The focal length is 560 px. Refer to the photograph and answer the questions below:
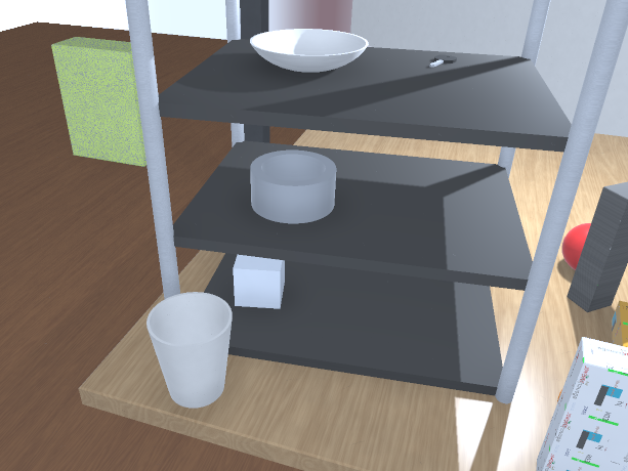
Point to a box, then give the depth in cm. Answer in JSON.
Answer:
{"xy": [609, 245], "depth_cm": 73.5}

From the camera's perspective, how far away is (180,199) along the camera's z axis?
2.56 metres

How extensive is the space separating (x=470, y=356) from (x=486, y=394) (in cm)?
5.0

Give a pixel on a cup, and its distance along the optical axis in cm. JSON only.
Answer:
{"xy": [197, 361], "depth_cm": 57.3}

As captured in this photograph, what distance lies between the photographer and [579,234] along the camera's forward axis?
842mm

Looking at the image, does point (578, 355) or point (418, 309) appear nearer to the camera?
point (578, 355)

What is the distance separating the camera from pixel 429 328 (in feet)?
2.39

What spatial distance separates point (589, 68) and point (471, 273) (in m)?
0.22

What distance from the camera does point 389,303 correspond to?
769mm

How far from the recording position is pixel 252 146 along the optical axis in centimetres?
83.5

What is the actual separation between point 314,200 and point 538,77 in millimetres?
292

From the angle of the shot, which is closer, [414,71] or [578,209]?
[414,71]

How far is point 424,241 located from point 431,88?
16.4cm

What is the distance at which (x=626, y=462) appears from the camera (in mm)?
500

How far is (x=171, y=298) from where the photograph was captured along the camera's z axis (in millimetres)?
620

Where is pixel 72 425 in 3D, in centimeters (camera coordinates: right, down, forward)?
(-63.7, 50.1, 146.9)

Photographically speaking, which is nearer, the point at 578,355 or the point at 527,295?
the point at 578,355

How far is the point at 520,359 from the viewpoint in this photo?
609 mm

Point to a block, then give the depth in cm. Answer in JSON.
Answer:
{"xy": [258, 282], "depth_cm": 73.0}

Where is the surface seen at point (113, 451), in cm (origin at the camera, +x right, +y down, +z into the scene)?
(-50.6, 54.3, 140.8)
